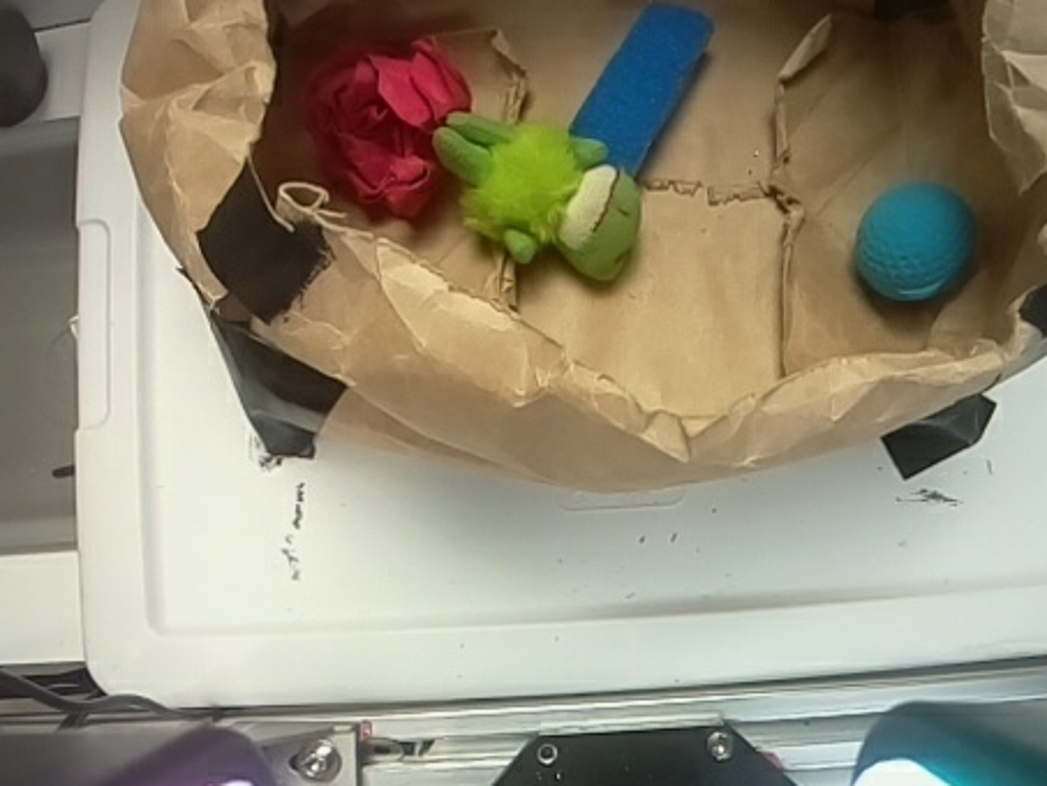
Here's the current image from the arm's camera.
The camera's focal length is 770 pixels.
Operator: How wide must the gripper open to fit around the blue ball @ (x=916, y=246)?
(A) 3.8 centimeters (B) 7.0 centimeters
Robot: (A)
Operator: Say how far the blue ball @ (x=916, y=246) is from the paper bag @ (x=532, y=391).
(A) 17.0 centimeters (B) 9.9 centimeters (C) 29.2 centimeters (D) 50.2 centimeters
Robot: (A)
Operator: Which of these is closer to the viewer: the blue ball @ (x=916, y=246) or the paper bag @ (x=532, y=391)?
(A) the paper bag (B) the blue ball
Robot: (A)
